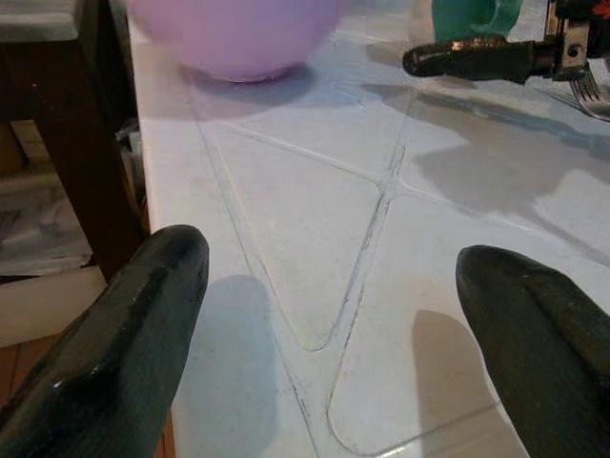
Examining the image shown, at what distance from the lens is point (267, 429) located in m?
0.090

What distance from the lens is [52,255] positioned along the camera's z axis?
0.756 m

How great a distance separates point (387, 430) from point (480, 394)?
2.8 centimetres

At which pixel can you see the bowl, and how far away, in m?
[237, 32], 0.195 m

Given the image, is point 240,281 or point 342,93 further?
point 342,93

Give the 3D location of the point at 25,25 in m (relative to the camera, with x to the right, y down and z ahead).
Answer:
(-0.235, -0.168, 0.312)

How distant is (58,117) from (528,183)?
418mm

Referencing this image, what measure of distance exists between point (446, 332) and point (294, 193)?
0.080 metres

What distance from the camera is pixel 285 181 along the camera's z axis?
16.6 cm

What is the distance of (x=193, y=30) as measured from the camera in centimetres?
19.7

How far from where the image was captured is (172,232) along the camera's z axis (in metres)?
0.091

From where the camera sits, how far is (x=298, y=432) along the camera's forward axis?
0.090 metres

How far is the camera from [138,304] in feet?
0.209

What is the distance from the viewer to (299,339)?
0.109 metres

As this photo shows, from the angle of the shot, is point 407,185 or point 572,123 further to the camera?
point 572,123

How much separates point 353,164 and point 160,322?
13.0cm

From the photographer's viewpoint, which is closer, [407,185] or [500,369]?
[500,369]

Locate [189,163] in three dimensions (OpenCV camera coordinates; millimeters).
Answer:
(-54, -29, 171)
